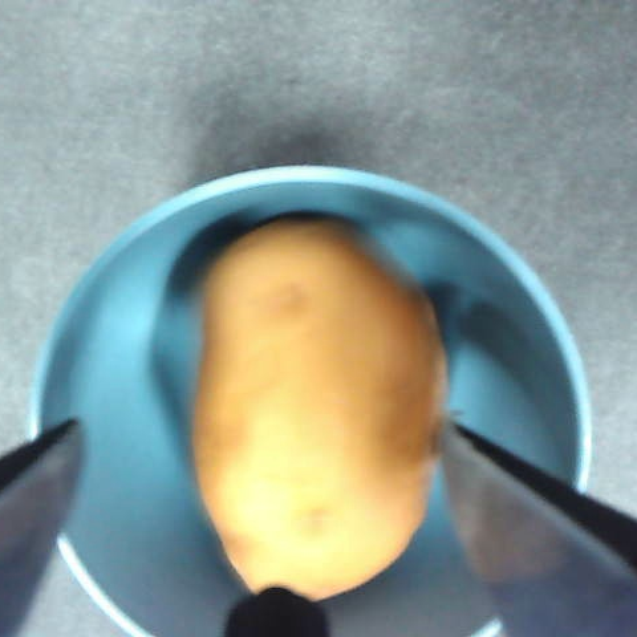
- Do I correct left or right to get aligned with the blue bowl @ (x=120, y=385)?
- Left for the blue bowl @ (x=120, y=385).
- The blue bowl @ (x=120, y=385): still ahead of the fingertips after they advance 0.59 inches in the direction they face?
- Yes
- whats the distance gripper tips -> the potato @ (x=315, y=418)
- It's 0.016 metres.
